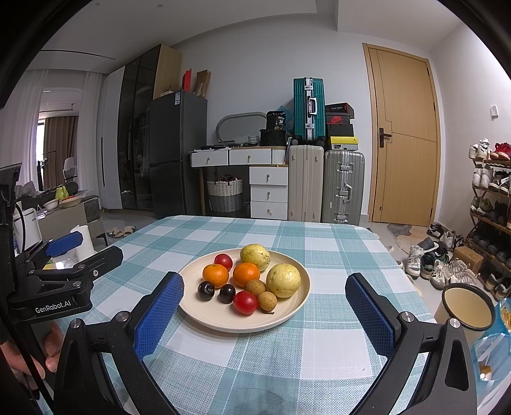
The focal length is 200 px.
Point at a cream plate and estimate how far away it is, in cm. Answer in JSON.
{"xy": [215, 314], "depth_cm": 24.6}
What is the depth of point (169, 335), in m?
0.204
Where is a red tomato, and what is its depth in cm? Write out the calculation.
Location: (245, 301)
Edges: (235, 294), (255, 310)
Apparent size = √((255 - 235)² + (310 - 294)²) = 26 px
True size ≈ 3.4 cm
Depth = focal length · true size / apparent size = 200 · 3.4 / 26 = 26.2 cm
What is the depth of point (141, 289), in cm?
30.1
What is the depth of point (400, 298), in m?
0.259
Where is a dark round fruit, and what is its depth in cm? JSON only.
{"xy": [227, 291], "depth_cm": 27.2}
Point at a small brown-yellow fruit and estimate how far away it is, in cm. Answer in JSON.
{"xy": [267, 300], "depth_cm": 25.2}
